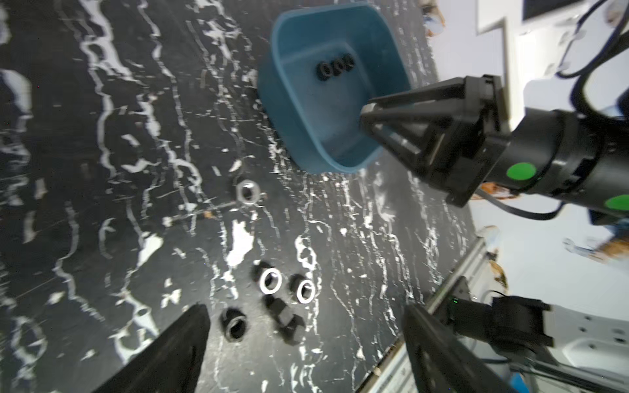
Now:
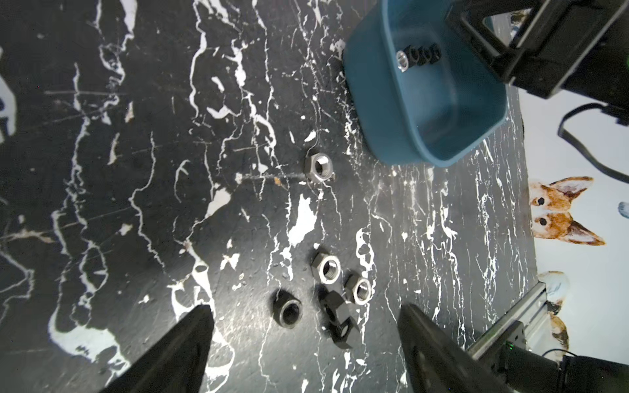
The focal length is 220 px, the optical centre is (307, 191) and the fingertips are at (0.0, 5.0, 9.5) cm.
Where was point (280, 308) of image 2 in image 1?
[226, 327]
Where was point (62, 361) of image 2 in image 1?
out of view
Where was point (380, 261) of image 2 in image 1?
[322, 259]
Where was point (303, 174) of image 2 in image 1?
[234, 202]
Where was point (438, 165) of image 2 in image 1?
[350, 171]
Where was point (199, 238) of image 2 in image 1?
[135, 285]
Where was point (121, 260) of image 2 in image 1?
[58, 326]
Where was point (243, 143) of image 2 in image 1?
[166, 189]
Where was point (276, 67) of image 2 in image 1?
[189, 111]
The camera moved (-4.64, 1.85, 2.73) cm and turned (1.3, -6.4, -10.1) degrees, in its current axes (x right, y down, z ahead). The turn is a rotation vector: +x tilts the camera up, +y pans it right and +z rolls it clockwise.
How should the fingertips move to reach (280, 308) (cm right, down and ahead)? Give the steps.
Match in image 1: (226, 327)
Lens distortion: small
With the camera's turn undone = (226, 327) rotated by (-1.3, 6.4, 10.1) degrees = (230, 315)
Shift in x = 230 - 280 = -50 px
Pixels from centre = 230 - 307 = -77 px
Depth = (focal length * move right - pixels from centre * move ahead) / shift = (220 * (-4.64) - (-77) * 2.73) / (-50) = (-1020.8 - (-210.21)) / (-50) = -810.59 / (-50) = 16.2 cm
Right of the camera ~ -2.0 cm
Down from the camera ~ 8.0 cm
Offset = (right, down, depth) - fingertips = (-2.0, 8.0, 16.2) - (0.0, 5.0, 9.5) = (-2.0, 3.0, 6.7) cm
Between the fingers? no
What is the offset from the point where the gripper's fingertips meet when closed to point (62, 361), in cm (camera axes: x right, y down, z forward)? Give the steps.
Match in image 1: out of view, so can't triangulate
Depth by eye ~ 11.5 cm
Right of the camera ~ -12.9 cm
Down from the camera ~ 8.4 cm
Offset = (right, down, depth) - fingertips = (-12.9, 8.4, 11.5) - (0.0, 5.0, 9.5) = (-12.9, 3.4, 2.0) cm
Between the fingers? no
